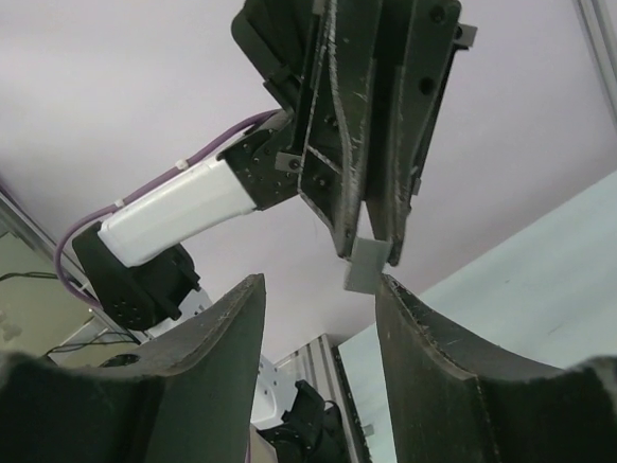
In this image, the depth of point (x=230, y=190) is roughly 34 centimeters.
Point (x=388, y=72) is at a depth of 19 centimeters.
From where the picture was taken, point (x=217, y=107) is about 70 centimeters away.
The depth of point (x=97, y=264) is 42 centimeters.
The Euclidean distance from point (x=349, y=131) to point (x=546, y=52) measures 73 centimeters.
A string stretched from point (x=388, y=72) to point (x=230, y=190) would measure 19 centimeters.
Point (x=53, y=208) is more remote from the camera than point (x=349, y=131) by 56 centimeters.
